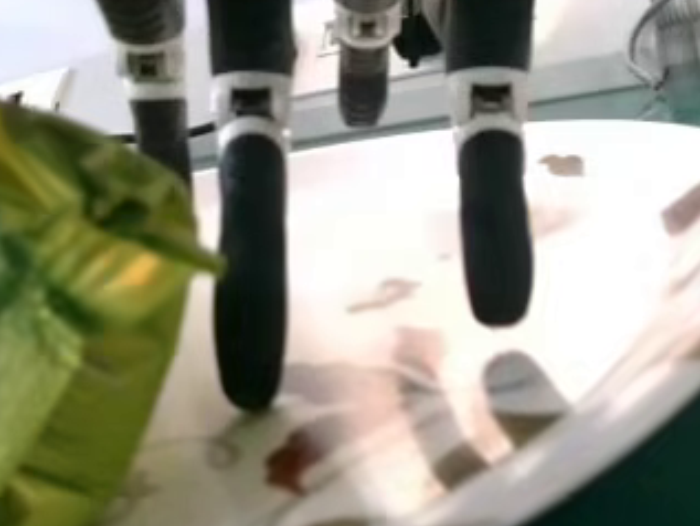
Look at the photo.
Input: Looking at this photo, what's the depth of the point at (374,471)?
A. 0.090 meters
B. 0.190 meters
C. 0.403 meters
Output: A
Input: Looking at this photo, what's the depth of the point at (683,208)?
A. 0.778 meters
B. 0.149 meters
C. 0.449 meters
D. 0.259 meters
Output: B
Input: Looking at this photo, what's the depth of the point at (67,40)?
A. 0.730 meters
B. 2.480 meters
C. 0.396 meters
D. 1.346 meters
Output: A
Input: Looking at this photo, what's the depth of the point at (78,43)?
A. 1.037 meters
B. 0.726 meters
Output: B
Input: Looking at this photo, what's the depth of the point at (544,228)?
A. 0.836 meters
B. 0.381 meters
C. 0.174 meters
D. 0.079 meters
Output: C
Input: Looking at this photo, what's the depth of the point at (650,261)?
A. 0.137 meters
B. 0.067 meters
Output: A
